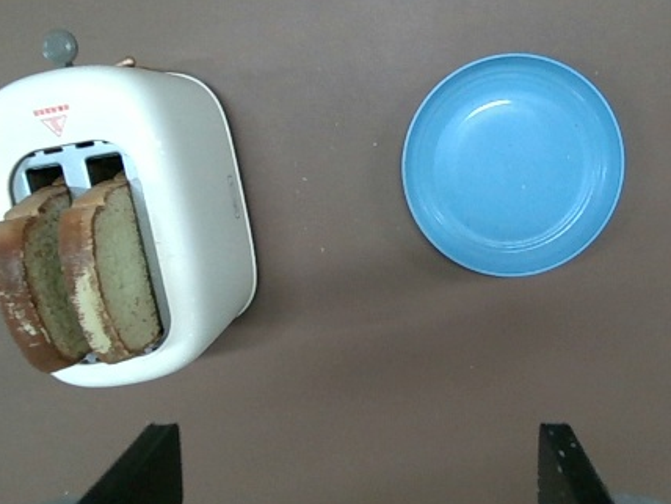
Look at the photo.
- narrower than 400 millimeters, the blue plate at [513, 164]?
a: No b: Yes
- b
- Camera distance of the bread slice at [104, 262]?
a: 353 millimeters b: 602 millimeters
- a
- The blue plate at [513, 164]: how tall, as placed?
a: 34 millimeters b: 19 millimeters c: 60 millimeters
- b
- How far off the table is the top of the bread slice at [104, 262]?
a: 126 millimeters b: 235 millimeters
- b
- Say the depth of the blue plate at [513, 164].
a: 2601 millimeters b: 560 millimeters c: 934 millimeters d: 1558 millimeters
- b
